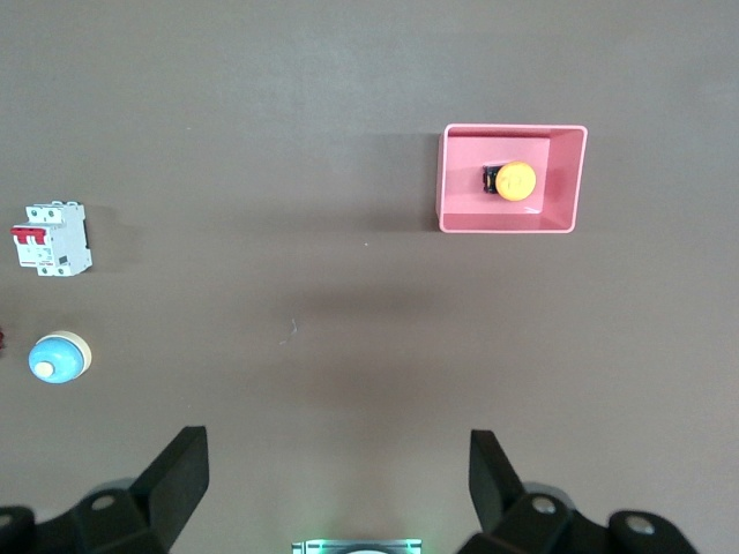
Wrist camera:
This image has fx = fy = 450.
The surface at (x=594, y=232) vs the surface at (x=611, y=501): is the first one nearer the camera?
Yep.
